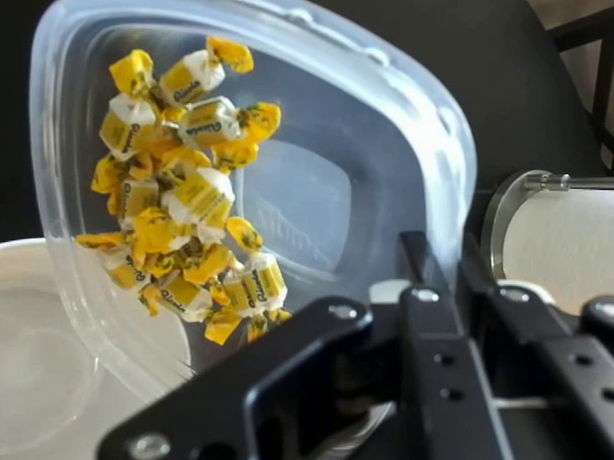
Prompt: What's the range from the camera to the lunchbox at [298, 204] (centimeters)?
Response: 21.8 cm.

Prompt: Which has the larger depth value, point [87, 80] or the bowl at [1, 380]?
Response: The bowl at [1, 380].

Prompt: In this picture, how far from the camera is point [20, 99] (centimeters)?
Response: 36.6 cm.

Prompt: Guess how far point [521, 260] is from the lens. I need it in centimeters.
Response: 60.0 cm.

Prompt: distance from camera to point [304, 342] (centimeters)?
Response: 11.2 cm.

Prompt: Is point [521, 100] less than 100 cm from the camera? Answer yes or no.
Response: Yes.

